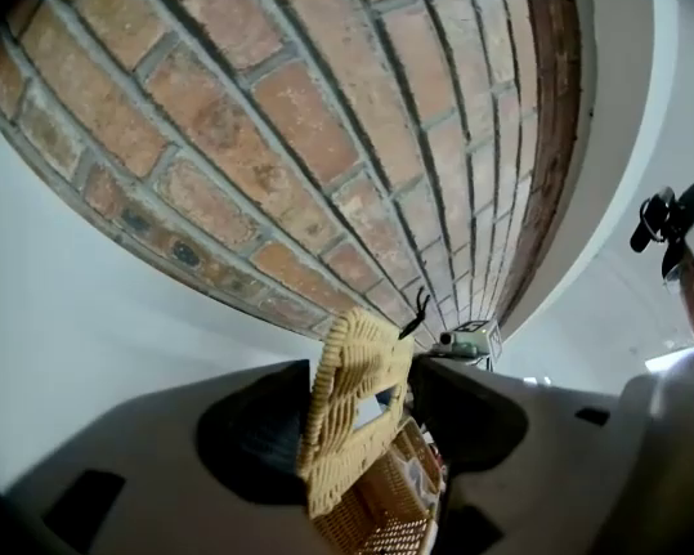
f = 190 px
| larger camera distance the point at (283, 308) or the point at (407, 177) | The point at (283, 308) |
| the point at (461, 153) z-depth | 18.7 cm |
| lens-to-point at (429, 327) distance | 59.2 cm |
